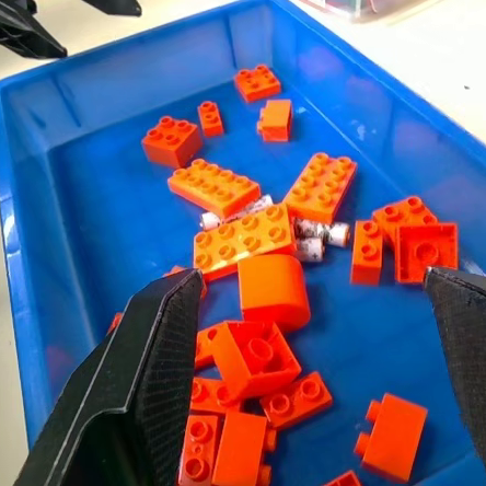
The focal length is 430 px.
To check whether a tray fits between them, you run a ruler from the silvery-white battery at column 209, row 222 toward the orange brick at column 314, row 198. Which way in the picture does it point, right or left? Answer: right
If the orange brick at column 314, row 198 and the silvery-white battery at column 209, row 222 are sorted by x with reverse=False, which ends up last, the silvery-white battery at column 209, row 222 or the orange brick at column 314, row 198? Answer: the orange brick
